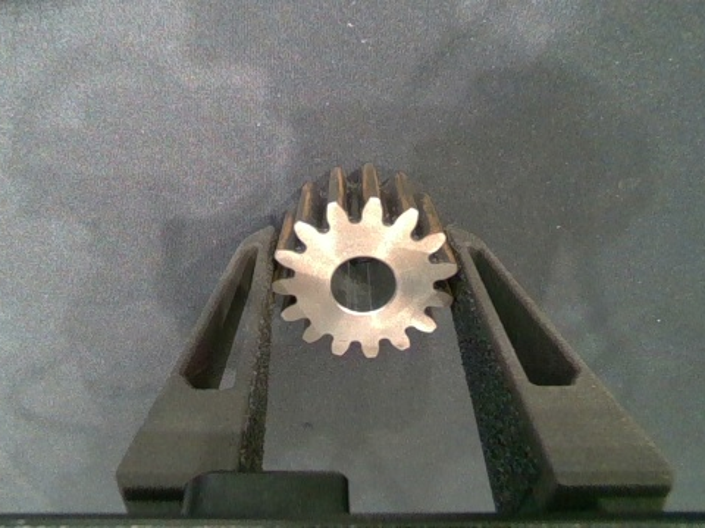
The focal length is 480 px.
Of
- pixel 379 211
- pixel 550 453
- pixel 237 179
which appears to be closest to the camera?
pixel 550 453

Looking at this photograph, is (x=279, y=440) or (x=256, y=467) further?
(x=279, y=440)

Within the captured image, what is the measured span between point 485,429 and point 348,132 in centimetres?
7.3

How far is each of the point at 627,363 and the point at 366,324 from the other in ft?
0.301

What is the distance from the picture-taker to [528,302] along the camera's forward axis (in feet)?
0.306

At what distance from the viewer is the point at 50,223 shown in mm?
128

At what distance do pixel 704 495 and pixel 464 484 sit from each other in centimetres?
8.5

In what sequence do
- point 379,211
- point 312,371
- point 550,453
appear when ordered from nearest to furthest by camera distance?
point 550,453 < point 379,211 < point 312,371

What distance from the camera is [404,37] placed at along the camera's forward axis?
0.355 ft

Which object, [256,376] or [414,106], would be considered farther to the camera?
[414,106]

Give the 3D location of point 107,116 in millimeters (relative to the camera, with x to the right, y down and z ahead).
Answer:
(-62, -37, 115)

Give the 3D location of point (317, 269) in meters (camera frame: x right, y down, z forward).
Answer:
(-0.008, 0.001, 0.107)

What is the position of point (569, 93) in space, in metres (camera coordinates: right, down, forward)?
(0.050, -0.040, 0.115)

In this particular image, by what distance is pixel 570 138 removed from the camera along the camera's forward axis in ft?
0.393

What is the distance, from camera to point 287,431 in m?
0.168

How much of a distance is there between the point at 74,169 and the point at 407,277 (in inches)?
3.62

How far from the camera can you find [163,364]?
6.03 inches

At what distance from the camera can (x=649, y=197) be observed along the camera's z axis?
0.418 feet

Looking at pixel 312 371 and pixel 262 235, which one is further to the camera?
pixel 312 371

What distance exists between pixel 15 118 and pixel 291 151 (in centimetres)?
7.1

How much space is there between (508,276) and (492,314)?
0.51 inches

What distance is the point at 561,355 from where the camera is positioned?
83 mm

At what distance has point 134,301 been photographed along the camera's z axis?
0.141 metres
